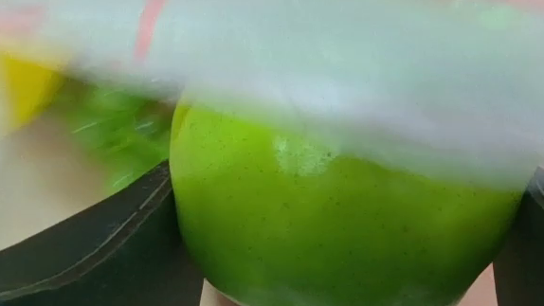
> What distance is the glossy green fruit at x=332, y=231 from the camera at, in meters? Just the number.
0.10
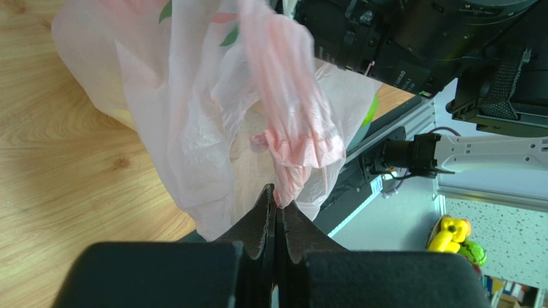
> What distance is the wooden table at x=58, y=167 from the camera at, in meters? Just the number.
0.26
